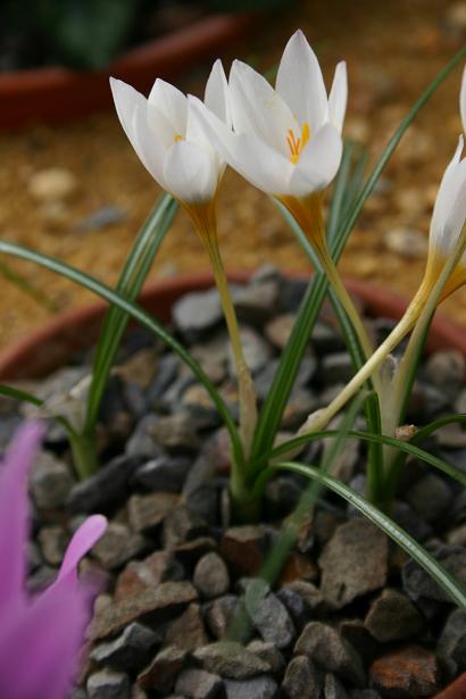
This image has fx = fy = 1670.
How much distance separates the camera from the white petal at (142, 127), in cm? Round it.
33
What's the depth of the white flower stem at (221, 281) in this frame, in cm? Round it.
36
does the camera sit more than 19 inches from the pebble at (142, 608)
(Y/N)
N
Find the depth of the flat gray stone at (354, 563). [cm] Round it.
38
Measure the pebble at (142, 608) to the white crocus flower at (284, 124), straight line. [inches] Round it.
4
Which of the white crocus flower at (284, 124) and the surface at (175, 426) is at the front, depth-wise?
white crocus flower at (284, 124)
